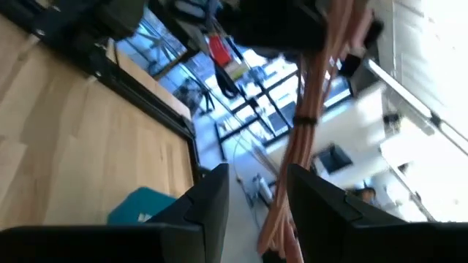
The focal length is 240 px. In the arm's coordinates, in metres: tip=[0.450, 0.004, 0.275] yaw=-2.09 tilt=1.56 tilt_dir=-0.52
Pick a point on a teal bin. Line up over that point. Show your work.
Teal bin: at (145, 201)
Going straight down, the gripper lands: below the picture
Offset right in the picture ≈ 0.047 m
Offset up in the picture ≈ 0.209 m
Picture right, in the arm's axes = (cos(yaw), sin(yaw)) = (cos(-2.09), sin(-2.09)) = (-0.496, -0.868)
Picture up, in the arm's axes = (-sin(yaw), cos(yaw)) = (0.868, -0.496)
Move = offset right × picture right + offset up × picture up = 0.047 × (-0.496, -0.868) + 0.209 × (0.868, -0.496) = (0.158, -0.144) m
Goal = tip + move = (0.450, 0.004) + (0.158, -0.144) = (0.608, -0.140) m
Length of the move = √(0.158² + (-0.144)²) = 0.214 m
Lined up already (within 0.02 m)? 0.214 ≥ 0.02, so no
